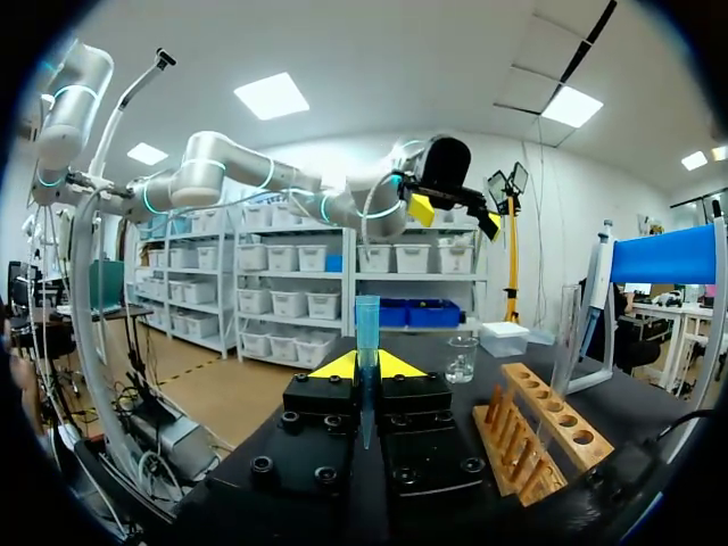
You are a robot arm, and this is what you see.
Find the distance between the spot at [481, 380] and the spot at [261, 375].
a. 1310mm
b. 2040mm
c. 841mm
b
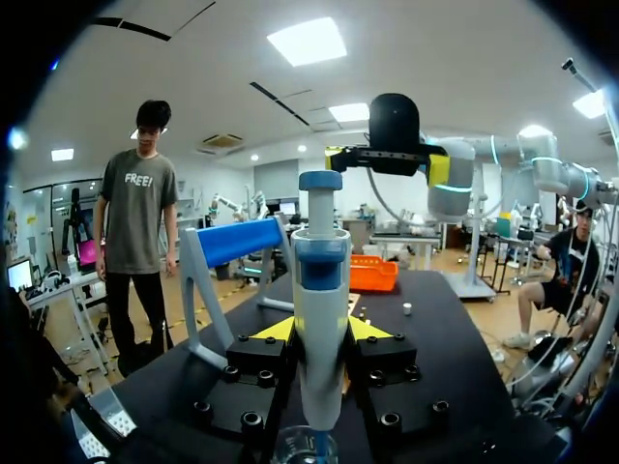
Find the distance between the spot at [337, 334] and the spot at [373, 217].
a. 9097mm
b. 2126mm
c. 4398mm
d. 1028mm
c
